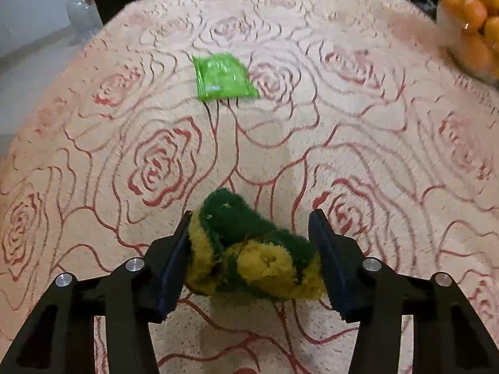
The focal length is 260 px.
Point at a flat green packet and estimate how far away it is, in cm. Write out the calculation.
Position in the image: (224, 76)
Opposite edges: (195, 78), (248, 75)
Apparent size = √((248 − 195)² + (78 − 75)²) = 53 px
True size ≈ 4.6 cm
Distance from the camera = focal length × true size ÷ apparent size = 260 × 4.6 ÷ 53 = 22.6 cm
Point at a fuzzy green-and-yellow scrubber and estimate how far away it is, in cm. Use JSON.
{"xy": [252, 255], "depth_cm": 8.5}
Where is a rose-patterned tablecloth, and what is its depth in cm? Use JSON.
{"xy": [359, 131], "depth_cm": 18.7}
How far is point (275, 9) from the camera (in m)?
0.35
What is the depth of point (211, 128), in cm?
19.6
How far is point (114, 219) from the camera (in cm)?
14.9
